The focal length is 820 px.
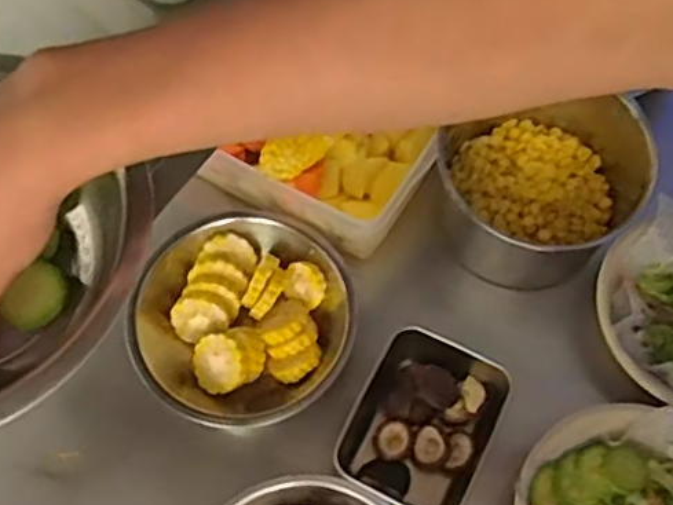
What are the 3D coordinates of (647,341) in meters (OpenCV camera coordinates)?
(0.267, 0.077, 0.699)

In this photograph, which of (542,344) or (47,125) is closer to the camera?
(47,125)

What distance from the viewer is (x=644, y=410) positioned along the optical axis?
0.65 meters

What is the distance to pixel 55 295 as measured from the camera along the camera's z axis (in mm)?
408

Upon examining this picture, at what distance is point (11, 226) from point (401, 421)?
0.41m

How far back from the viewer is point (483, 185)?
73.7cm

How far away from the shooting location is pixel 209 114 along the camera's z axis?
0.32 metres

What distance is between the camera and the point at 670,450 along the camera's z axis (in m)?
0.65

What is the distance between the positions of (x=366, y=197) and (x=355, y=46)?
402 millimetres

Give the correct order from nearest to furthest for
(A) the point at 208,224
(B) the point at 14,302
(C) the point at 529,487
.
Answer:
(B) the point at 14,302 < (C) the point at 529,487 < (A) the point at 208,224

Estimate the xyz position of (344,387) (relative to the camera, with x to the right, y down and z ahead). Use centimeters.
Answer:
(0.8, 13.1, 78.8)

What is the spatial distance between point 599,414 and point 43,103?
0.51 metres

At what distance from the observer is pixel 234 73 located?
31.7 cm

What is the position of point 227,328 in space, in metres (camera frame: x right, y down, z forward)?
(-0.092, 0.064, 0.695)

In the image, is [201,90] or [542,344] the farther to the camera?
[542,344]

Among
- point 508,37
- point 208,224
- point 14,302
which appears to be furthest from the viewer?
point 208,224

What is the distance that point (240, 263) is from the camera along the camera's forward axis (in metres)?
0.71

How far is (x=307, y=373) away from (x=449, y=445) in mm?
130

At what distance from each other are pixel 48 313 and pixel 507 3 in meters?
0.26

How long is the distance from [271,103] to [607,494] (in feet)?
1.53

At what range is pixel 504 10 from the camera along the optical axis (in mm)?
305

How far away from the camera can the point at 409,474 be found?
0.67 meters

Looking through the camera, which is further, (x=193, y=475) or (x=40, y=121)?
(x=193, y=475)
